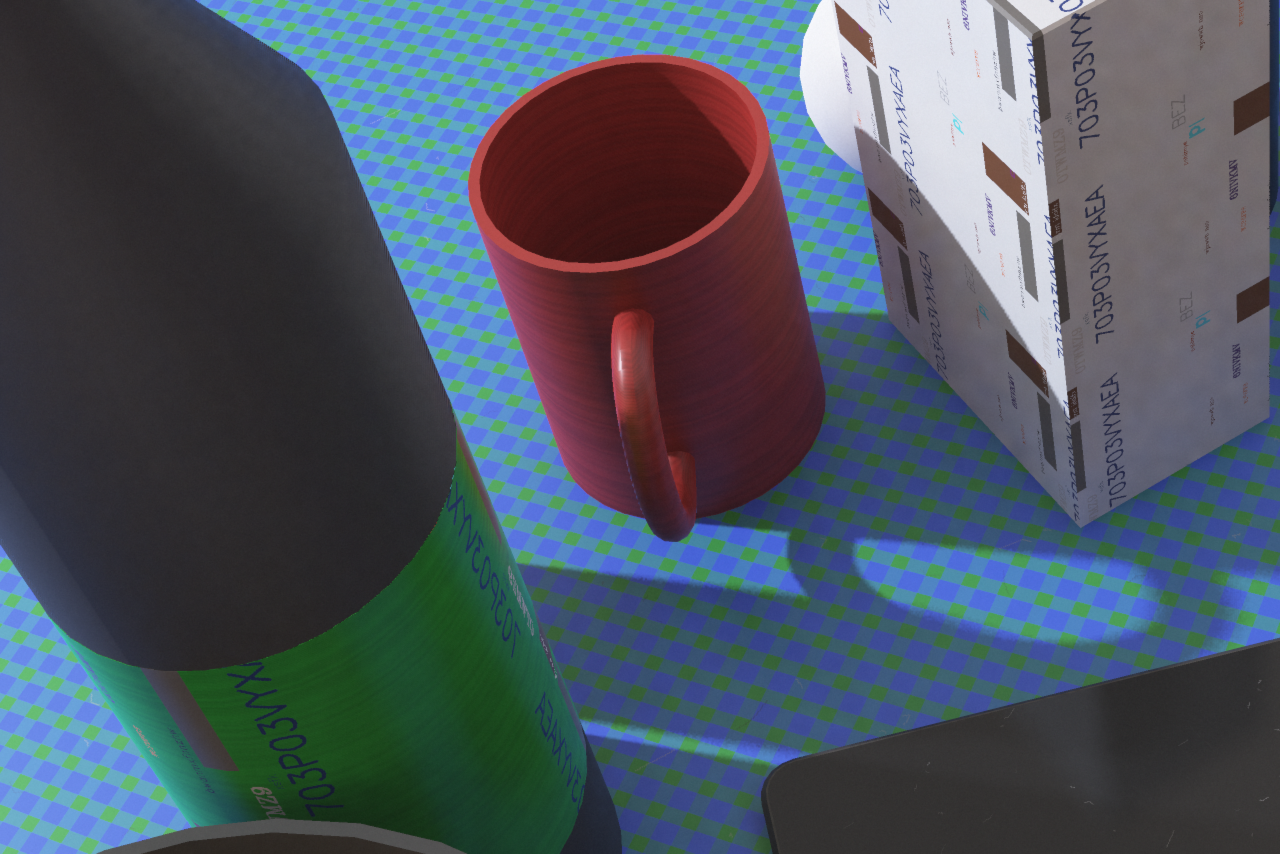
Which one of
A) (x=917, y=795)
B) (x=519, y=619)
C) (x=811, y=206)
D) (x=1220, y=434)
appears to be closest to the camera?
(x=519, y=619)

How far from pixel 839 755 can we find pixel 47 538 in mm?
226

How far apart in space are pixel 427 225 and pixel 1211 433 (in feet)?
0.824

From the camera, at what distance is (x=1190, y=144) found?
1.725 ft

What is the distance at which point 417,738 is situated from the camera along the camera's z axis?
0.467 metres

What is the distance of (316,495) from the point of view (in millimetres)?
411

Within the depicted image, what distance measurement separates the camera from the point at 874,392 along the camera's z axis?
0.647 metres

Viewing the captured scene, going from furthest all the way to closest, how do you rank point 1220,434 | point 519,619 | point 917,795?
point 1220,434 → point 917,795 → point 519,619

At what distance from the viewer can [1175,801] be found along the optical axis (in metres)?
0.541

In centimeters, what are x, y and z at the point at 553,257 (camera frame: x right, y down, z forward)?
(-2.3, -4.6, 63.8)

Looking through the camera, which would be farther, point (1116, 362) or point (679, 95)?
point (679, 95)

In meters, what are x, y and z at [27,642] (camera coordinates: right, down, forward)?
(-0.168, 0.059, 0.651)

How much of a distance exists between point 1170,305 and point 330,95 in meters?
0.321

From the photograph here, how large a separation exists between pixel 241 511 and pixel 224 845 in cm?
8.8

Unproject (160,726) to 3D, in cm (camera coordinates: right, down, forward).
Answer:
(-9.2, 5.8, 45.5)

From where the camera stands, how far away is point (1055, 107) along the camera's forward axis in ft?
1.627

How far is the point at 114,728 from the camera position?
2.054ft

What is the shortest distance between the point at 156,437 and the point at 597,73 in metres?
0.250

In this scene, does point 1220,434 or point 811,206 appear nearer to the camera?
point 1220,434

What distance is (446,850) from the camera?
0.445 meters

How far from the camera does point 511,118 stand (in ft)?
1.971

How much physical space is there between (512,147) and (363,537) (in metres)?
0.202
